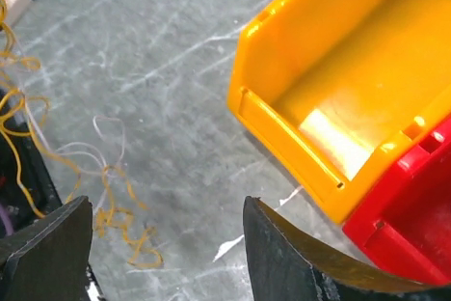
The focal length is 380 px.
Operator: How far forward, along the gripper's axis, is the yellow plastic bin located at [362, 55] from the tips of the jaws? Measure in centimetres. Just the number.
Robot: 15.7
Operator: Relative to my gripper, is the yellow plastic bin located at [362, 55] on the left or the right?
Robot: right
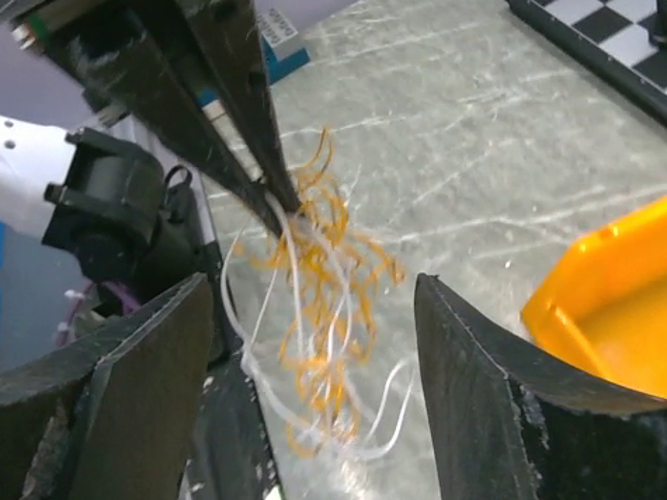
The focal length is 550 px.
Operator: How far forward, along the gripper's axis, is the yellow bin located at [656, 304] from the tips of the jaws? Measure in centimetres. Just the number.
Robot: 10.0
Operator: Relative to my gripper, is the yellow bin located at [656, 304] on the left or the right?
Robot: right
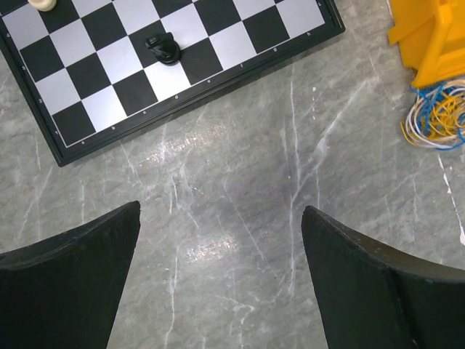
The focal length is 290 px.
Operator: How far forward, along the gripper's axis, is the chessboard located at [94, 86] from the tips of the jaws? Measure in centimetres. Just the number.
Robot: 16.7
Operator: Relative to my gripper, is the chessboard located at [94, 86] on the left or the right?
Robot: left
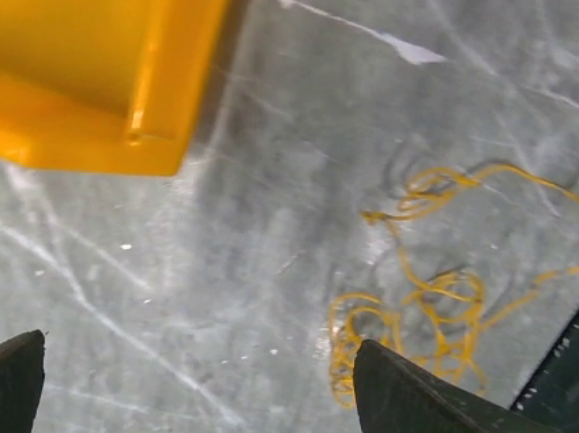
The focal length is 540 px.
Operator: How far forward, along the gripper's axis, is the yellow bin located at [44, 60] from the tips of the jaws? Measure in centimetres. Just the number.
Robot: 14.2
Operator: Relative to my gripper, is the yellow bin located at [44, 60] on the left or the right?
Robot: left
